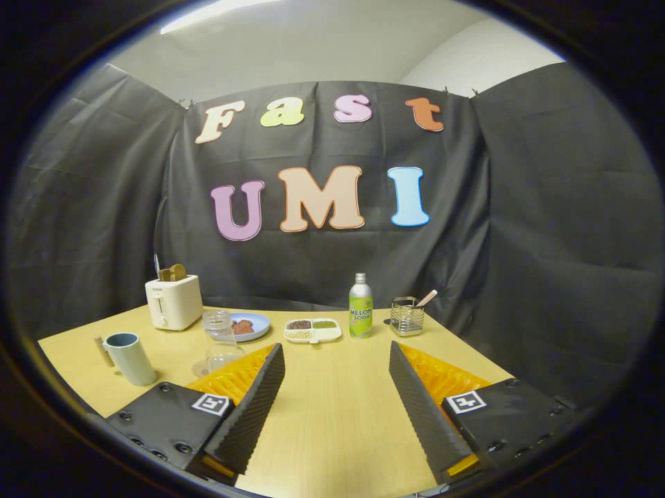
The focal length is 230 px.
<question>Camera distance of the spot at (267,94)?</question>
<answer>approx. 1.017 meters</answer>
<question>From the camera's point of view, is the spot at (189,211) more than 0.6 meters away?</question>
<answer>yes</answer>
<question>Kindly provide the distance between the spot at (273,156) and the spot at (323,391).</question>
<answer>approx. 1.070 meters</answer>
